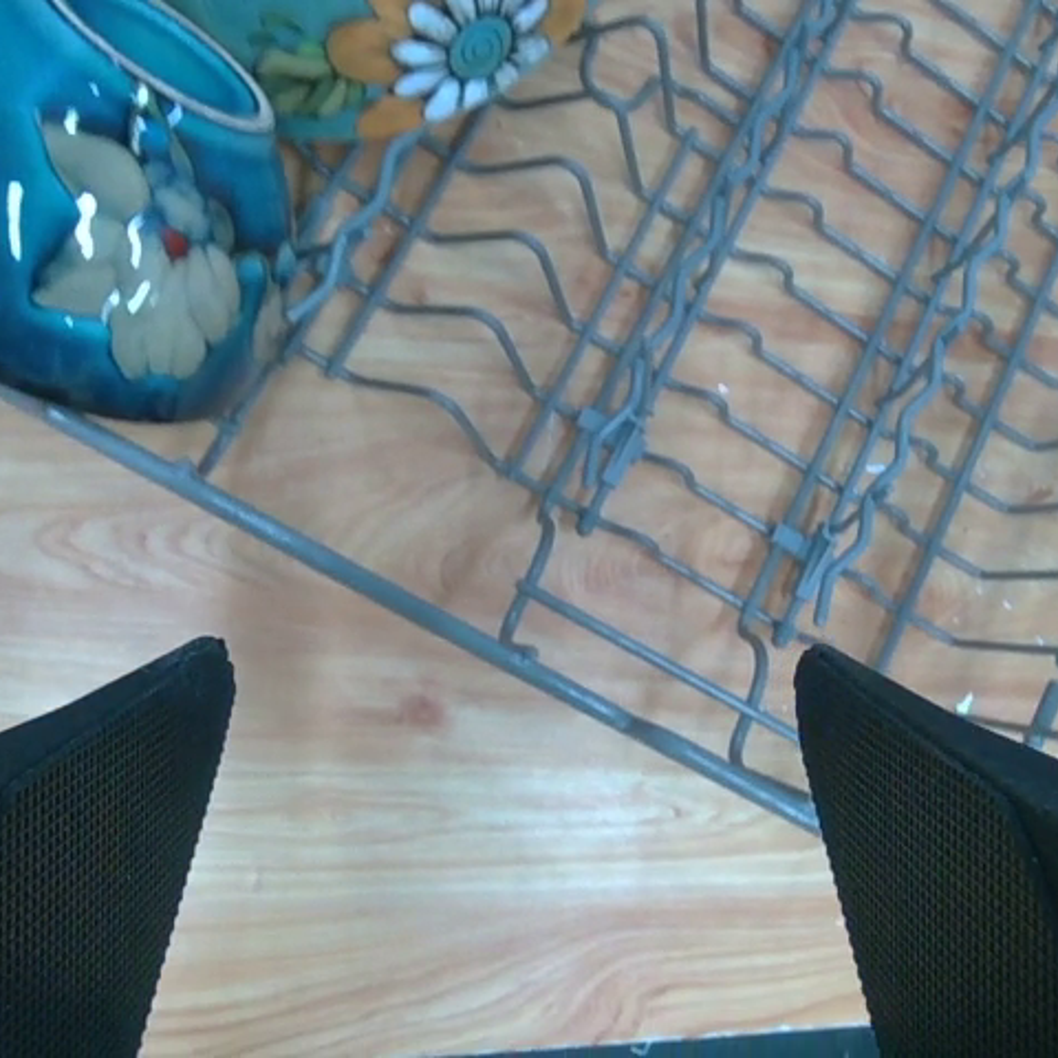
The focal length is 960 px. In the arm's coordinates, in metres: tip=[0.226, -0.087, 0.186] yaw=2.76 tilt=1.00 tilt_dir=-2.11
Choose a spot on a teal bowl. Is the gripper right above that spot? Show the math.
Teal bowl: pixel (25, 164)
Going straight down, the gripper lands at: (388, 646)
Gap right in the image ≈ -0.090 m
Gap up in the image ≈ 0.099 m
Image right, in the arm's axes = (cos(yaw), sin(yaw)) = (cos(2.76), sin(2.76)) = (-0.928, 0.372)
Image up, in the arm's axes = (-sin(yaw), cos(yaw)) = (-0.372, -0.928)
Move = gap right × image right + gap up × image up = -0.090 × (-0.928, 0.372) + 0.099 × (-0.372, -0.928) = (0.047, -0.125) m
Target = tip + move = (0.226, -0.087) + (0.047, -0.125) = (0.273, -0.212) m
Distance to move = √(0.047² + (-0.125)²) = 0.134 m
Lined up (within 0.02 m)? 0.134 ≥ 0.02, so no
